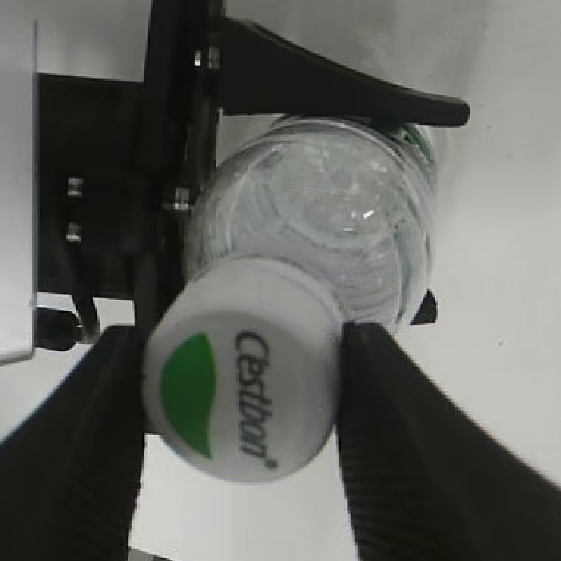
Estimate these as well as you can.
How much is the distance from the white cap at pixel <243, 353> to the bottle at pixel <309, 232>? approx. 4.7 cm
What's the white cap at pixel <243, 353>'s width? approx. 2.8 cm
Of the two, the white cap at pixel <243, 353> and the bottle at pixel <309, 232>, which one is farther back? the bottle
